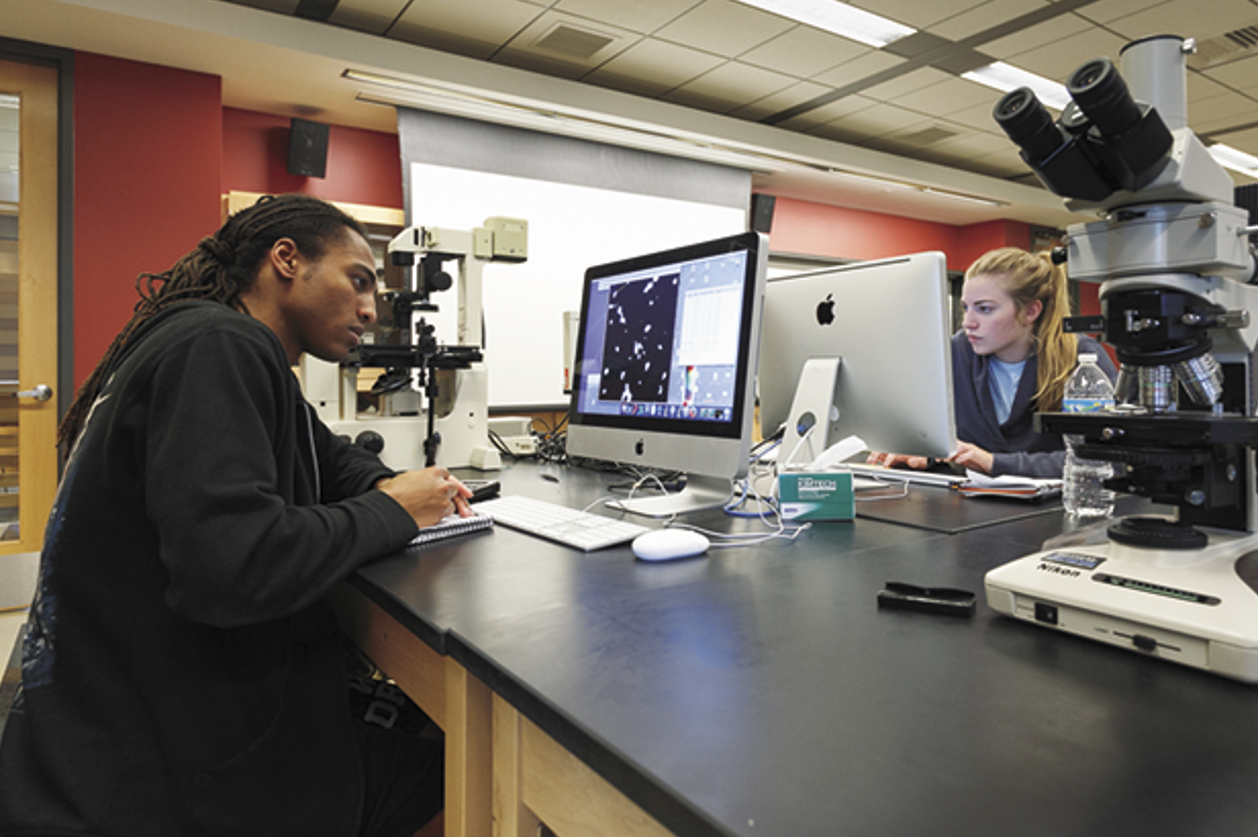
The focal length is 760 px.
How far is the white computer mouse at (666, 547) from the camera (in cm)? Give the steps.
Endpoints: (631, 549), (708, 538)
Actual size ≈ 10.2 cm
Apparent size = √((708 − 631)² + (549 − 538)²) = 78 px
Depth = focal length × actual size / apparent size = 760 × 10.2 / 78 = 99.4 cm
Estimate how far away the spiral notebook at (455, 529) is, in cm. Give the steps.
Endpoints: (410, 541), (492, 521)
Actual size ≈ 13.0 cm
Apparent size = √((492 − 410)² + (541 − 521)²) = 84 px
Depth = focal length × actual size / apparent size = 760 × 13.0 / 84 = 117.6 cm
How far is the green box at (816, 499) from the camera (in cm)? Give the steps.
Endpoints: (778, 498), (854, 496)
Actual size ≈ 12.5 cm
Apparent size = √((854 − 778)² + (498 − 496)²) = 76 px
Depth = focal length × actual size / apparent size = 760 × 12.5 / 76 = 125.0 cm
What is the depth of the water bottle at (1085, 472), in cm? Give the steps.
Endpoints: (1089, 352), (1089, 517)
Actual size ≈ 31.1 cm
Apparent size = 517 − 352 = 165 px
Depth = focal length × actual size / apparent size = 760 × 31.1 / 165 = 143.2 cm
